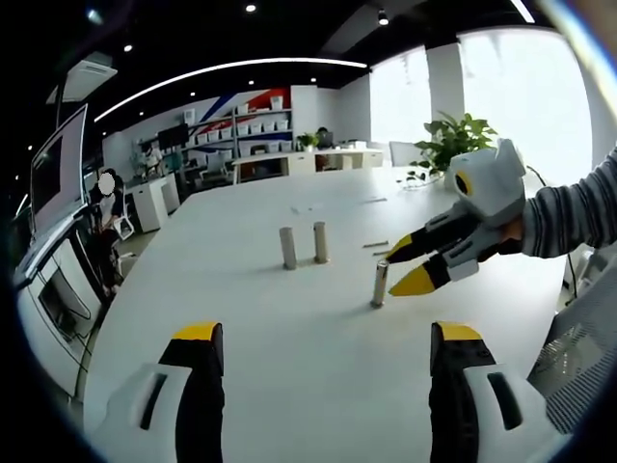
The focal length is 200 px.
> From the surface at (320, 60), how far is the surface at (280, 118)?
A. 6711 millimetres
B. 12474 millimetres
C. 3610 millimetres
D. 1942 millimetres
D. 1942 millimetres
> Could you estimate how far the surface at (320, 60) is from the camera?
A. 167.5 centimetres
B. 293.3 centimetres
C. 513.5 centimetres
B. 293.3 centimetres
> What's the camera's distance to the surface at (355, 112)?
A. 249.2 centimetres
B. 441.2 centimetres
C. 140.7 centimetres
B. 441.2 centimetres
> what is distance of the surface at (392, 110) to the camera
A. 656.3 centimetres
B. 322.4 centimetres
B. 322.4 centimetres
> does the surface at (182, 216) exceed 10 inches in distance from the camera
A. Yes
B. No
A. Yes
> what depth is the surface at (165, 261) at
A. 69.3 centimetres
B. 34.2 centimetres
B. 34.2 centimetres
